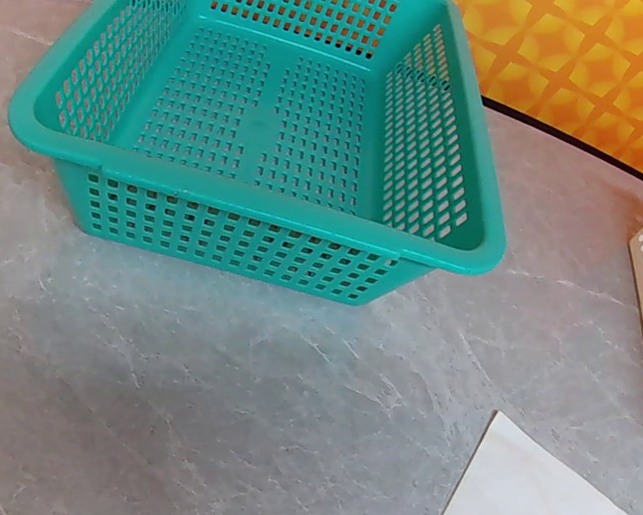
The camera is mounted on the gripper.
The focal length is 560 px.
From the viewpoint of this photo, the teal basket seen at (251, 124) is 0.427m away.
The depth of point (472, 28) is 0.545m.
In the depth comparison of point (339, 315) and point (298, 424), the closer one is point (298, 424).
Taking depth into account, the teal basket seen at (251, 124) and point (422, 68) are 0.152m apart.
